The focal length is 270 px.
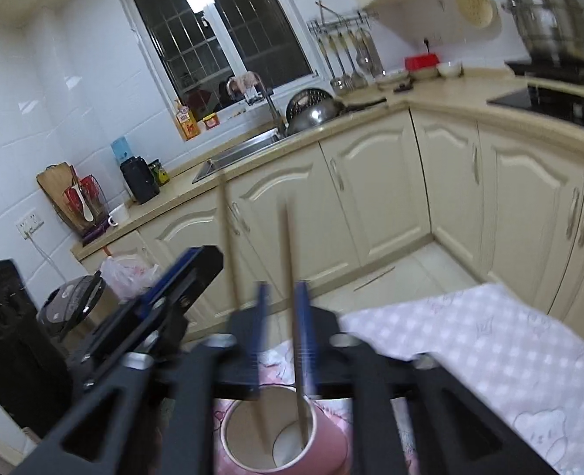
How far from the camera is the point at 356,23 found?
1.21 m

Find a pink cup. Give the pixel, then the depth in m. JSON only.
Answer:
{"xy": [315, 445], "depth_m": 0.150}

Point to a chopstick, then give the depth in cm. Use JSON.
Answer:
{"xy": [374, 279], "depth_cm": 134.2}

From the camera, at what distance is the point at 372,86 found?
1.41 metres

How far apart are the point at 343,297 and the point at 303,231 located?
1.370 ft

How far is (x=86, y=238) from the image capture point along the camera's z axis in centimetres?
107.7

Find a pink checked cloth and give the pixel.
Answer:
[498,353]

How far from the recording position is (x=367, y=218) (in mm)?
1203

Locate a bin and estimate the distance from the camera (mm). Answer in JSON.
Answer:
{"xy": [71, 300], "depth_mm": 631}

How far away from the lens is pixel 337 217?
46.11 inches

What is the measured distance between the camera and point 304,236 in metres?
1.19

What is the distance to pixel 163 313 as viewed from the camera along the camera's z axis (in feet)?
0.39

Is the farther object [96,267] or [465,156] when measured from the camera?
[96,267]

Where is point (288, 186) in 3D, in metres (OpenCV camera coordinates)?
(-0.015, -0.204, 1.069)

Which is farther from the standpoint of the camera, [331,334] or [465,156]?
[465,156]

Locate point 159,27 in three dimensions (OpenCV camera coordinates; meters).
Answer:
(-0.807, -1.274, 1.120)

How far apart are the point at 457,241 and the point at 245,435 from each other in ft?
3.96

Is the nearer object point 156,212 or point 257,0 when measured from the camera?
point 156,212

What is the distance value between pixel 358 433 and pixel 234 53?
1726 mm

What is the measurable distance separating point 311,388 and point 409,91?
1.38 m

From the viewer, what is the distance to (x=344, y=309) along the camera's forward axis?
1.26 m
